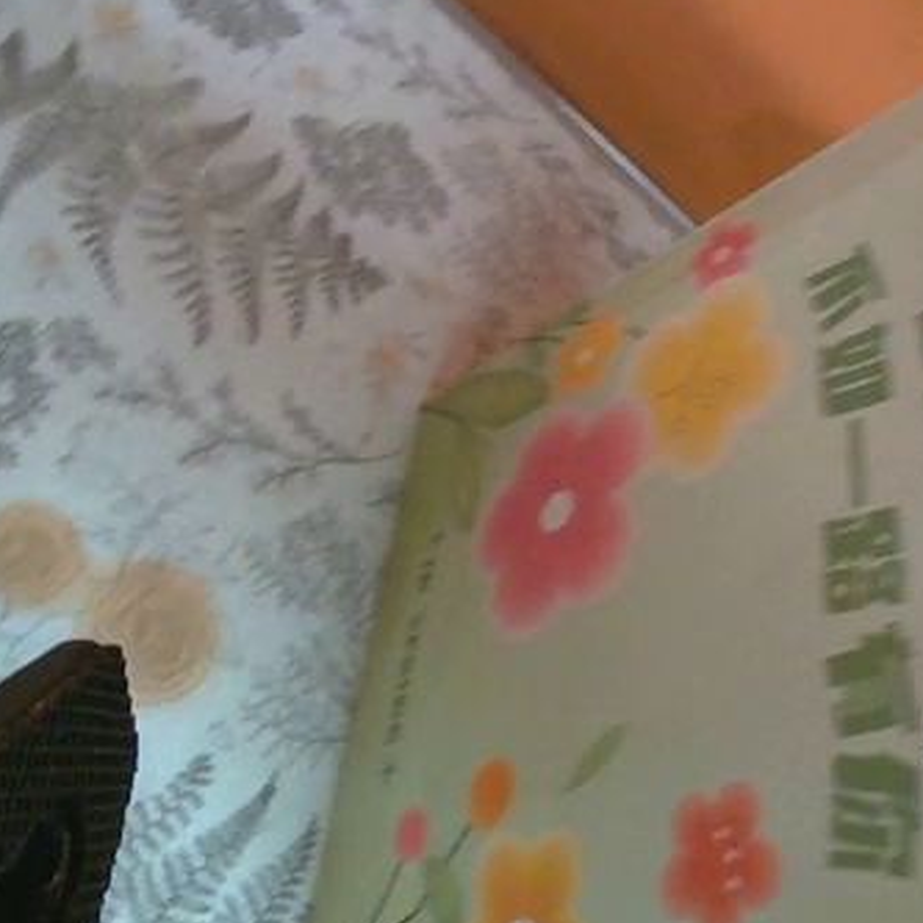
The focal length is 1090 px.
- How far from the tips of my gripper is the bag at pixel (x=821, y=600)?
- Roughly 13.1 cm.
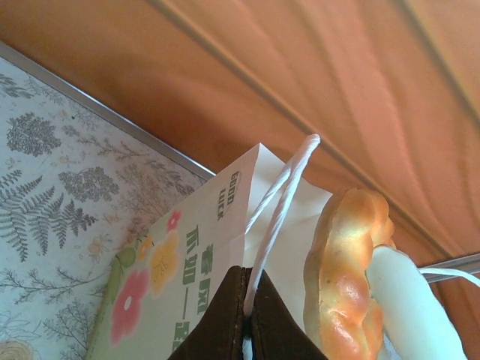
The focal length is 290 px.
- How far from the tips of my gripper is the donut at pixel (x=346, y=274)?
- Roughly 5.8 cm.
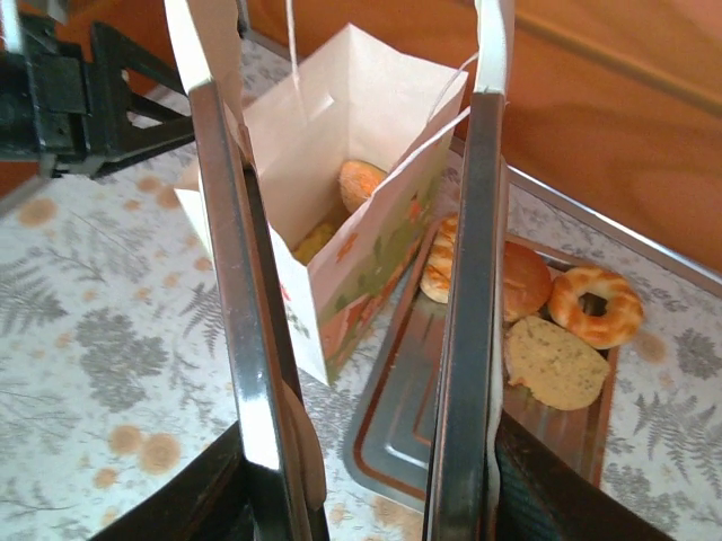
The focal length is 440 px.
- How far from the tips of my gripper is the brown tray at pixel (x=417, y=428)?
- Roughly 40.2 cm.
